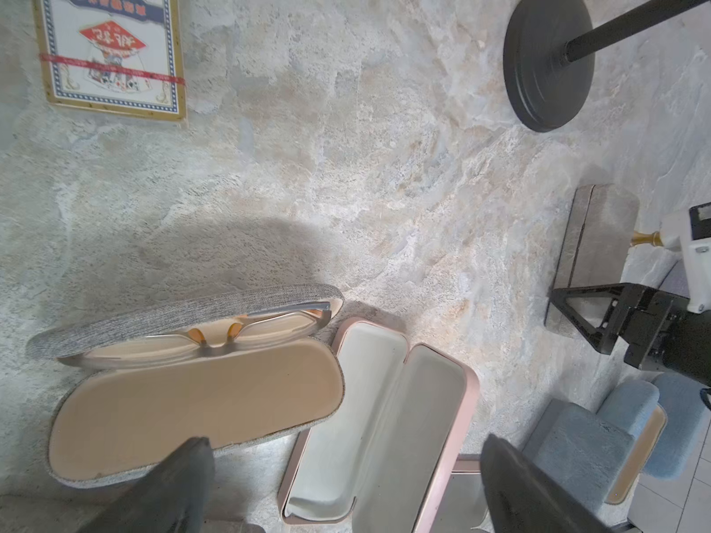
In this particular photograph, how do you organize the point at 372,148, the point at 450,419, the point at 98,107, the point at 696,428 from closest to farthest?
the point at 98,107 → the point at 450,419 → the point at 372,148 → the point at 696,428

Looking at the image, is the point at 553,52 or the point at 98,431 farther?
the point at 553,52

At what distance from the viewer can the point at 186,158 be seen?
7.14 inches

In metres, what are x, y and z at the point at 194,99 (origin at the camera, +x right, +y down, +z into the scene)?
(-0.096, -0.093, 0.179)

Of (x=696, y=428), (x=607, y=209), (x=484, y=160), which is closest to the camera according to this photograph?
(x=484, y=160)

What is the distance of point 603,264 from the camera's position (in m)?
0.332

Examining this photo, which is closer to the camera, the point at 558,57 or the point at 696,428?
the point at 558,57

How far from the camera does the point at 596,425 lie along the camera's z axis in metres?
0.344

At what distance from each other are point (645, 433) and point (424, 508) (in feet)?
1.425

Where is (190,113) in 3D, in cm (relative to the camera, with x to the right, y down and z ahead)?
(-9.9, -8.5, 17.9)

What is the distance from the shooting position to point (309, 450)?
0.784 feet

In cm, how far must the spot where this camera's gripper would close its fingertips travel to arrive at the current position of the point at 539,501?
5.2

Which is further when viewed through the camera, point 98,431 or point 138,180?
point 138,180

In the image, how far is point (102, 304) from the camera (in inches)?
6.71

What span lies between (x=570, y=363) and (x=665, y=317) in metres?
0.150

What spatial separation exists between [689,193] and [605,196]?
29.2cm

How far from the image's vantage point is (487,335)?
316 millimetres

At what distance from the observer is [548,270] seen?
0.346 m

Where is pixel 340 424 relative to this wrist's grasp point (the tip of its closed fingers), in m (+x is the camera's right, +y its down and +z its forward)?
(-0.010, 0.072, 0.156)

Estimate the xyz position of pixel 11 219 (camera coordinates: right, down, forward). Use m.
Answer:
(-0.179, -0.023, 0.150)

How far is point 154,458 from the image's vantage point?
5.90 inches

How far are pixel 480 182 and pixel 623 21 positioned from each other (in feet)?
0.494

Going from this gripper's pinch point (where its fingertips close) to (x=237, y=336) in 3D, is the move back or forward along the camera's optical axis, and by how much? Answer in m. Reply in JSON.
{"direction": "forward", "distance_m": 0.087}

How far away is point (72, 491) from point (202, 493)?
6.65 inches

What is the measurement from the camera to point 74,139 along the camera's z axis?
15.8cm

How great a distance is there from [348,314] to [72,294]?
0.175 meters

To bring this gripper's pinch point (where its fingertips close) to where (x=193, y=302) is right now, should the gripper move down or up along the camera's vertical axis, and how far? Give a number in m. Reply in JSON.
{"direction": "up", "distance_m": 0.037}
